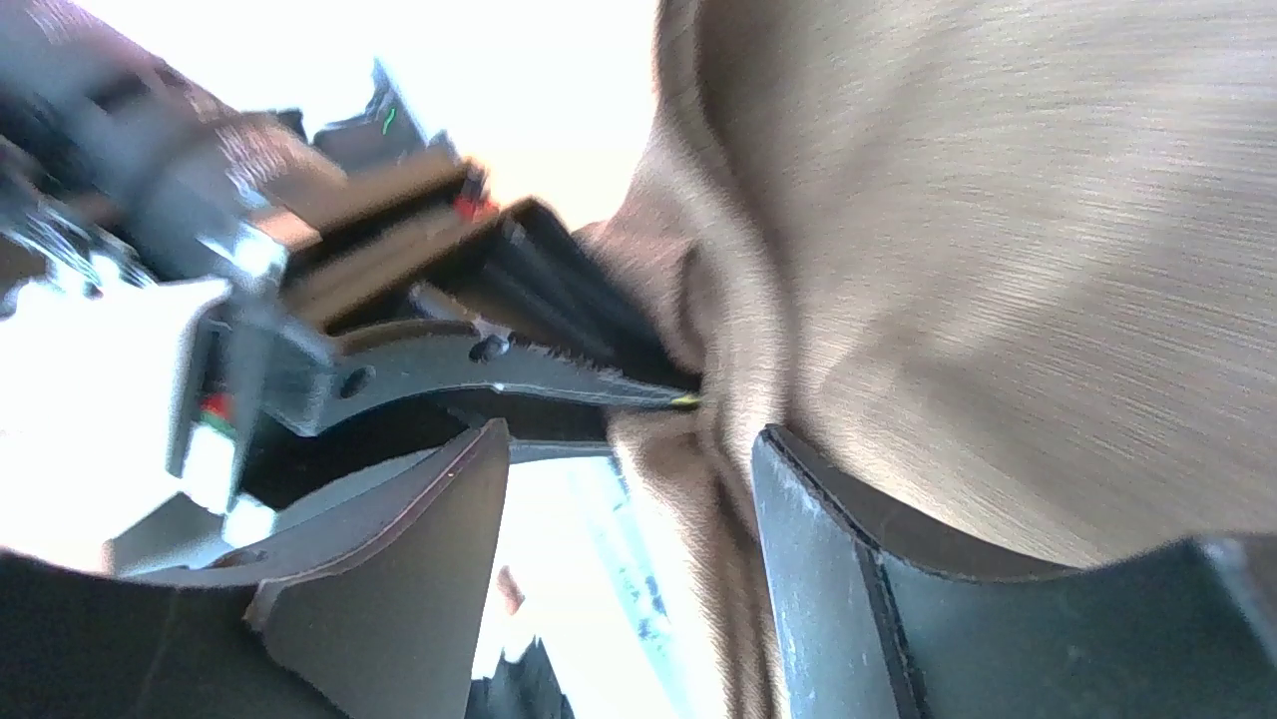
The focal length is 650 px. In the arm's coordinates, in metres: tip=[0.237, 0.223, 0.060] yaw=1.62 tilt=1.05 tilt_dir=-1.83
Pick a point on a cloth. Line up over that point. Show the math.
Cloth: at (938, 236)
Going straight down, the gripper lands at: (798, 360)
Gap right in the image ≈ 0.030 m
Gap up in the image ≈ 0.049 m
Image right, in the arm's axes = (cos(yaw), sin(yaw)) = (cos(1.62), sin(1.62)) = (-0.049, 0.999)
Image up, in the arm's axes = (-sin(yaw), cos(yaw)) = (-0.999, -0.049)
Move = gap right × image right + gap up × image up = 0.030 × (-0.049, 0.999) + 0.049 × (-0.999, -0.049) = (-0.050, 0.028) m
New position = tip + move = (0.237, 0.223) + (-0.050, 0.028) = (0.187, 0.251) m
Length of the move = √((-0.050)² + 0.028²) = 0.057 m
Already lined up (within 0.02 m)? 0.057 ≥ 0.02, so no
